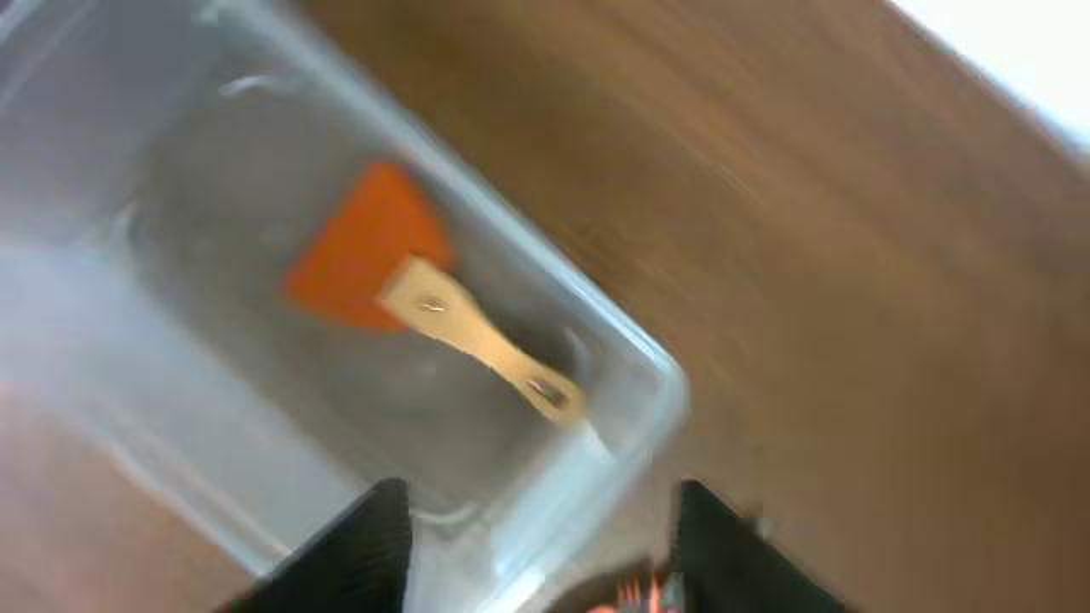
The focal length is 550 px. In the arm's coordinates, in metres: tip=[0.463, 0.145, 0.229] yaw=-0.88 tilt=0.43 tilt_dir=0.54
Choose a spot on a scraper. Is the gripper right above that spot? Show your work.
Scraper: at (368, 256)
Where the gripper would land: (514, 364)
Error right in the image ~ -0.086 m
Error up in the image ~ 0.063 m
Image right, in the arm's axes = (cos(yaw), sin(yaw)) = (cos(-0.88), sin(-0.88)) = (0.637, -0.771)
Image up, in the arm's axes = (-sin(yaw), cos(yaw)) = (0.771, 0.637)
Move = error right * image right + error up * image up = -0.086 * (0.637, -0.771) + 0.063 * (0.771, 0.637) = (-0.006, 0.106) m
Target = tip + move = (0.463, 0.145) + (-0.006, 0.106) = (0.457, 0.251) m
Length of the move = sqrt((-0.006)**2 + 0.106**2) = 0.106 m
Lined up (within 0.02 m)? 0.106 >= 0.02, so no
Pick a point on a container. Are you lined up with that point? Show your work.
Container: at (203, 375)
Where the gripper would land: (514, 364)
Error right in the image ~ -0.184 m
Error up in the image ~ -0.009 m
Image right, in the arm's axes = (cos(yaw), sin(yaw)) = (cos(-0.88), sin(-0.88)) = (0.637, -0.771)
Image up, in the arm's axes = (-sin(yaw), cos(yaw)) = (0.771, 0.637)
Move = error right * image right + error up * image up = -0.184 * (0.637, -0.771) + (-0.009) * (0.771, 0.637) = (-0.124, 0.136) m
Target = tip + move = (0.463, 0.145) + (-0.124, 0.136) = (0.339, 0.281) m
Length of the move = sqrt((-0.124)**2 + 0.136**2) = 0.184 m
Lined up (within 0.02 m)? 0.184 >= 0.02, so no
